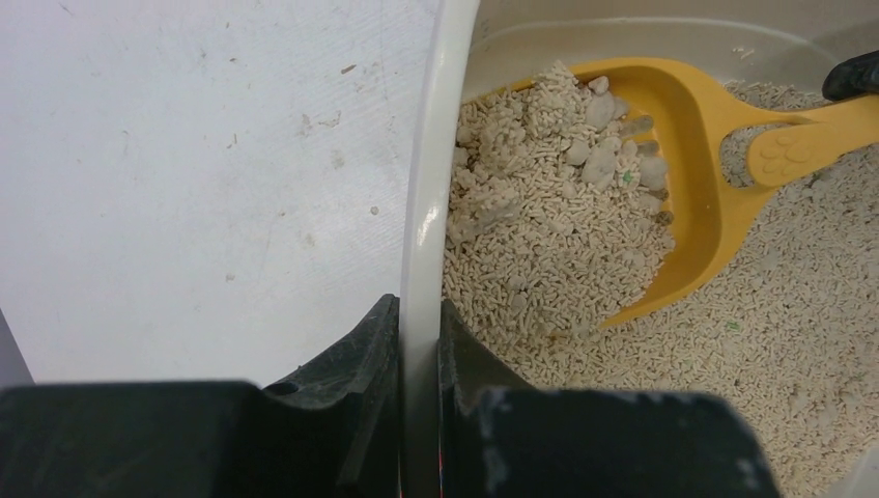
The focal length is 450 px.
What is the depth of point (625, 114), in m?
0.191
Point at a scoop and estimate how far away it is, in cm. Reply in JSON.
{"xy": [670, 92], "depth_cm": 18.0}
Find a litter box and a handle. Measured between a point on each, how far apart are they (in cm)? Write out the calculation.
Litter box: pixel (752, 40), depth ~ 20.6 cm
Handle: pixel (797, 149), depth ~ 16.7 cm
Offset across the image ~ 6.1 cm
Depth offset = 20.6 - 16.7 = 3.9 cm
Straight-line distance = sqrt(offset across the image**2 + depth offset**2) = sqrt(6.1**2 + 3.9**2) = 7.2 cm
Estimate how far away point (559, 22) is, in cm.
18.3
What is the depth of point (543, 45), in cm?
18.6
